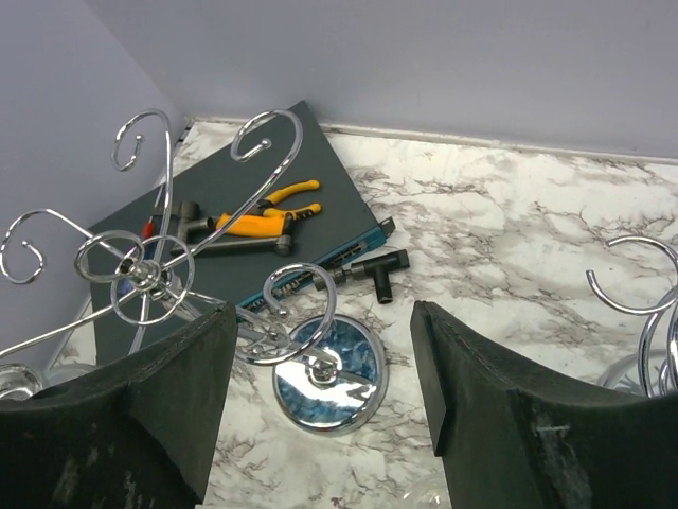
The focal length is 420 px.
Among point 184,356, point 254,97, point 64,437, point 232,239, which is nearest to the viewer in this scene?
point 64,437

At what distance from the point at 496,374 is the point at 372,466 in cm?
43.2

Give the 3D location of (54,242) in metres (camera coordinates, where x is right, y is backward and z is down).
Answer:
(-0.476, -0.679, -0.025)

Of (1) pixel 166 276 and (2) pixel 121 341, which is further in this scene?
(2) pixel 121 341

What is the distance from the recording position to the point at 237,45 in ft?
2.055

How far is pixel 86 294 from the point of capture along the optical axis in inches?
29.26

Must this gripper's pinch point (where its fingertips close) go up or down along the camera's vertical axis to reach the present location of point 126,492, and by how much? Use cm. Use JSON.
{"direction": "down", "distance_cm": 2.3}

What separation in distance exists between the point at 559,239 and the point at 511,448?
0.503 m

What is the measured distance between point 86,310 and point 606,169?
832 mm

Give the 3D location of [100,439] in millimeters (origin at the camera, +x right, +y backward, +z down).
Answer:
(-39, -66, 29)

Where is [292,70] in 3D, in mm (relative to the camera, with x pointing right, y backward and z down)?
(-76, -634, -287)

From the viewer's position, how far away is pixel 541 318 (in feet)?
1.548

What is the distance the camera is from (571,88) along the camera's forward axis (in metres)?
0.482

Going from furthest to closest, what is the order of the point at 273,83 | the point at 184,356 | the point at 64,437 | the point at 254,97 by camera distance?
the point at 254,97 → the point at 273,83 → the point at 184,356 → the point at 64,437

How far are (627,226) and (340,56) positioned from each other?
0.427m

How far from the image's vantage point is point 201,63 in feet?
2.270

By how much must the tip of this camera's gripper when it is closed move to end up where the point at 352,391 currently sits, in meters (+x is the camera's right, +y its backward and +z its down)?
(0.018, -0.337, 0.138)

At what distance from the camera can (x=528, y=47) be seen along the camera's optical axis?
45.8cm

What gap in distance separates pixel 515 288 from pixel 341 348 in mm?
221

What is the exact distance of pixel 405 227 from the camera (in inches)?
22.71

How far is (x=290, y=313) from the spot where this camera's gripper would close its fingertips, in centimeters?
43.4

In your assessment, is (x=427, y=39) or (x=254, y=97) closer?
(x=427, y=39)

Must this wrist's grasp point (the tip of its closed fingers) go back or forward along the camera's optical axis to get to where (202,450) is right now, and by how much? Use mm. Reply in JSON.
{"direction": "back", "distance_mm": 35}

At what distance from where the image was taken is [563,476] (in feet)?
0.185

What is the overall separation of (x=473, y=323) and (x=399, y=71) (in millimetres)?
346

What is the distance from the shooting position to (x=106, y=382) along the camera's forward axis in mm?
81
